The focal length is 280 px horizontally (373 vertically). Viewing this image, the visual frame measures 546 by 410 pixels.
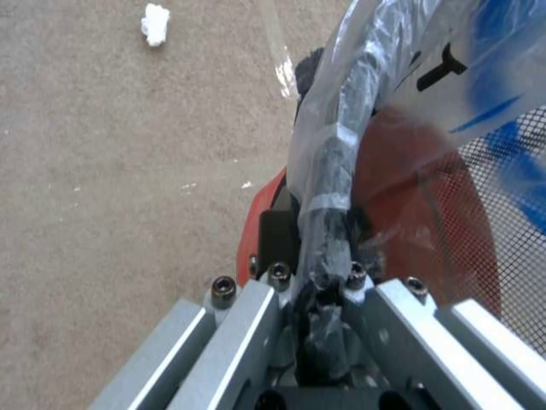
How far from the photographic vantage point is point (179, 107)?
1.593 ft

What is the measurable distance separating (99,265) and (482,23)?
43.9cm

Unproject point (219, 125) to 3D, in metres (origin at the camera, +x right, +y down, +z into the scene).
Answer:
(-0.097, -0.104, 0.504)

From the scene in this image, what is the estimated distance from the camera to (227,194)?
0.474m

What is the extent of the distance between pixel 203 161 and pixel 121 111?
5.59 inches

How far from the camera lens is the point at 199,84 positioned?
51.3 centimetres

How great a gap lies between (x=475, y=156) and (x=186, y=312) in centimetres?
19.7

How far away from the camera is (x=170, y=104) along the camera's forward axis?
0.482m

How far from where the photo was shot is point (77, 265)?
370mm

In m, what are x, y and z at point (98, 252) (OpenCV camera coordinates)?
(-0.243, 0.052, 0.383)

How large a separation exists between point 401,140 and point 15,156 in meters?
0.481

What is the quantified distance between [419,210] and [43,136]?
19.13 inches

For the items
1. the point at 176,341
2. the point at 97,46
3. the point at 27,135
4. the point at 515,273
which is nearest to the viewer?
the point at 176,341

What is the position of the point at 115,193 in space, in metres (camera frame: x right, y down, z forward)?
(-0.235, -0.010, 0.411)

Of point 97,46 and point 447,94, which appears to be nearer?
point 447,94

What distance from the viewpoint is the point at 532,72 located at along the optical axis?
14.5cm

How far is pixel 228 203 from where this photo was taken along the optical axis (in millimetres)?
469

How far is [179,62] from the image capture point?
1.678 ft

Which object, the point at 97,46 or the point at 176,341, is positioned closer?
the point at 176,341

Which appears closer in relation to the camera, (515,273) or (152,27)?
(515,273)

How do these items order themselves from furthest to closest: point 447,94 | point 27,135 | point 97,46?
point 97,46 → point 27,135 → point 447,94

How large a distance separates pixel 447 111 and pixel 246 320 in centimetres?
15.6

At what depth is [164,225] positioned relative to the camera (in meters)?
0.423
